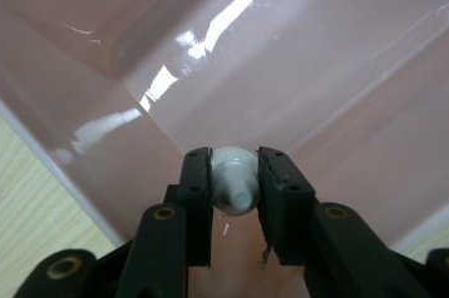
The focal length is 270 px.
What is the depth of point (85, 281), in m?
0.051
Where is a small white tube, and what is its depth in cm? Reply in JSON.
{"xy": [235, 182], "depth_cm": 8.9}
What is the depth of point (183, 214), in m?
0.066
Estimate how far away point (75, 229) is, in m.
0.211
